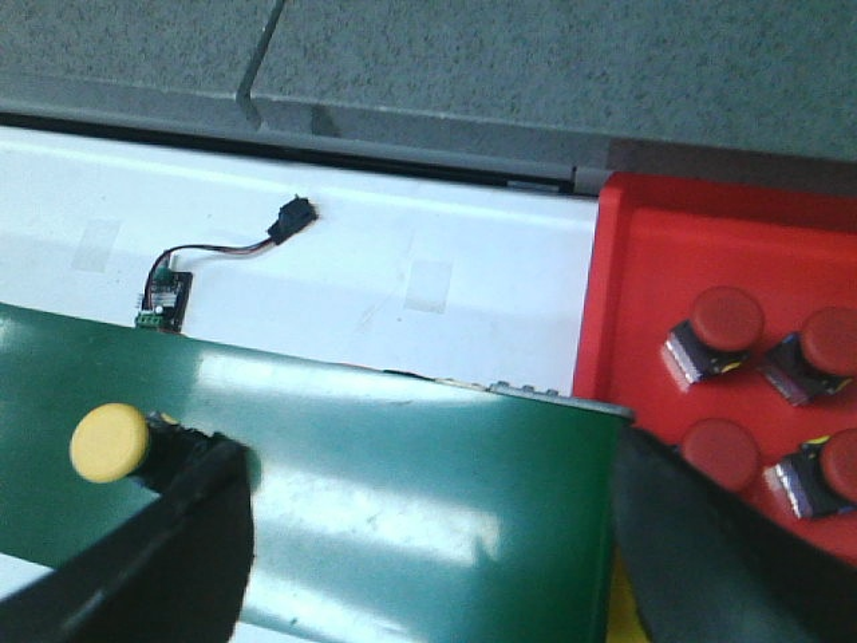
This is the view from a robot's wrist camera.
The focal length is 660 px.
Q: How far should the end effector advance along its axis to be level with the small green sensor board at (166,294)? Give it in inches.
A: I'd say 14.8 in.
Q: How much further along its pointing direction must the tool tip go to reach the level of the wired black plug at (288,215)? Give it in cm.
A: 40.3 cm forward.
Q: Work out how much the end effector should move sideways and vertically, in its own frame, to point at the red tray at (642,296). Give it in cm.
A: Move 14.4 cm right and 8.2 cm down.
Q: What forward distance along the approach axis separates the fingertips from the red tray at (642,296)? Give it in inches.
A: 13.0 in in the pointing direction.
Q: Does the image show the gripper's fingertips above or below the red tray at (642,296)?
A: The gripper's fingertips appear below the red tray at (642,296) in the image.
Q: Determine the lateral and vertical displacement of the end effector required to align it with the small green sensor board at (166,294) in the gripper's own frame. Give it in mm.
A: Move 201 mm left and 97 mm down.
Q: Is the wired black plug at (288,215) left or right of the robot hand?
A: Should be left.
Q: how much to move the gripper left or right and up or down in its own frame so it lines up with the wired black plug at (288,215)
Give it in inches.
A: Go 4.3 in left and 1.6 in down.
